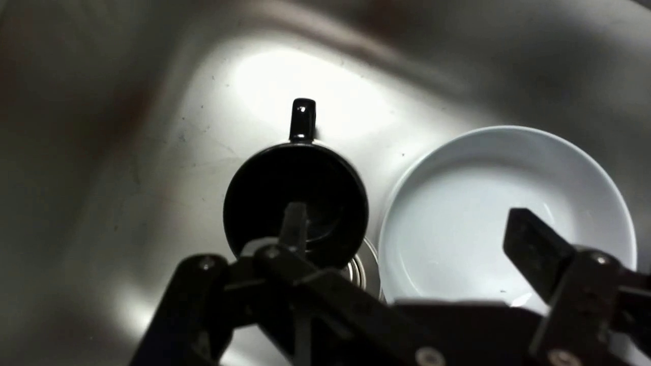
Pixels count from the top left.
<question>What is the depth value of the black-looking mug near (331, 173) in m?</question>
<answer>0.237</answer>
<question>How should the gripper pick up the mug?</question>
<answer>Close the fingers gently around its handle and lift it slowly, keeping it clear of the bowl.</answer>
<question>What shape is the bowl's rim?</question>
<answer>Round, like a circle.</answer>
<question>Is the white bowl near (447, 203) more distant from the camera than 0.15 m? True or false?</question>
<answer>true</answer>
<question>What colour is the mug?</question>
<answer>The mug is black.</answer>
<question>Find the real distance, not the image one, between the point at (186, 207) and the point at (337, 93). Report lengths in m.</question>
<answer>0.161</answer>
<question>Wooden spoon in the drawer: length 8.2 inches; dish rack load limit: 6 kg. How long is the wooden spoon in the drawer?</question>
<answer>The wooden spoon is 8.2 inches long.</answer>
<question>What's the spatial distance between the white bowl near (447, 203) and the black-looking mug near (331, 173) in m?</question>
<answer>0.137</answer>
